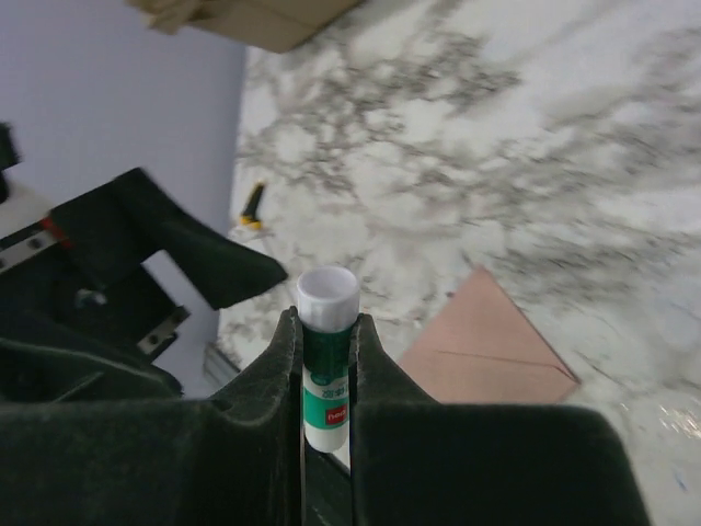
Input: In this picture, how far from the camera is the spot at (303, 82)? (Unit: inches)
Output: 22.5
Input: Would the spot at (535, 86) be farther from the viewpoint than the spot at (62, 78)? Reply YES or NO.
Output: NO
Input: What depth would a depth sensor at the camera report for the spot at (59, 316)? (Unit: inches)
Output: 8.8
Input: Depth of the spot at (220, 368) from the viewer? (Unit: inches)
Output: 30.0
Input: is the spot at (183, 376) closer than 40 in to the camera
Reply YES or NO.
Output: YES
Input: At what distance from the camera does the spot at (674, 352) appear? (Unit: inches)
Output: 9.0
